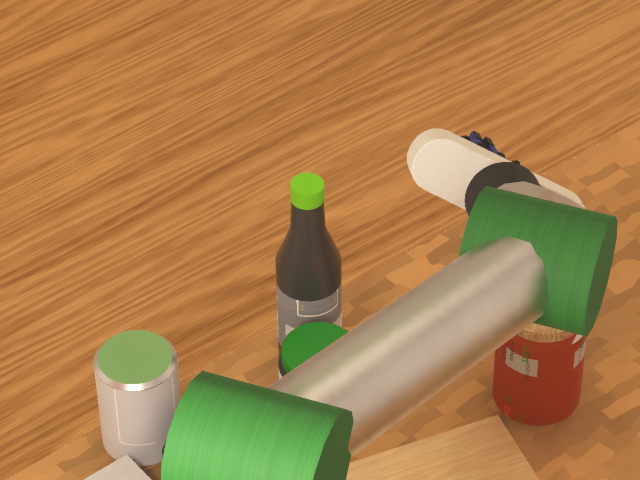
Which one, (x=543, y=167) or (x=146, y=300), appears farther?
(x=543, y=167)

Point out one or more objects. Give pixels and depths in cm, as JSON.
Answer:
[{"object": "can", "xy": [136, 394], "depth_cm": 189.1}]

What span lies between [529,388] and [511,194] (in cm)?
43.4

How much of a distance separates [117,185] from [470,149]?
1.545m

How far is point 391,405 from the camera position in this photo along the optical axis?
1.402m

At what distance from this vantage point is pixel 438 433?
1.990 meters

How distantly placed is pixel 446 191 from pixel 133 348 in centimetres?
38.8

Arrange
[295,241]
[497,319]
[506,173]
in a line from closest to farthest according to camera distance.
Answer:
[497,319] < [506,173] < [295,241]

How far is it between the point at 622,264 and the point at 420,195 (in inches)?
39.14

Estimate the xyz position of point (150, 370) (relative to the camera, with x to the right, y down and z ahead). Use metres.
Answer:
(-0.149, 0.115, 1.900)

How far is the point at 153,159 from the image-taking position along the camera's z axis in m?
3.188

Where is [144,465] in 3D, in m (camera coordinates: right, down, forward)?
(-0.159, 0.204, 1.957)

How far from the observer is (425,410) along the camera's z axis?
6.595 feet

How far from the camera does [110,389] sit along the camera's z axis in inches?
74.63

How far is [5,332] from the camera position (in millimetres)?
2934

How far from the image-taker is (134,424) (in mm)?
1919

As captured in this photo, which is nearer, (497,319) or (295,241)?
(497,319)

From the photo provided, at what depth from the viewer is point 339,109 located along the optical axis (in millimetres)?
3266
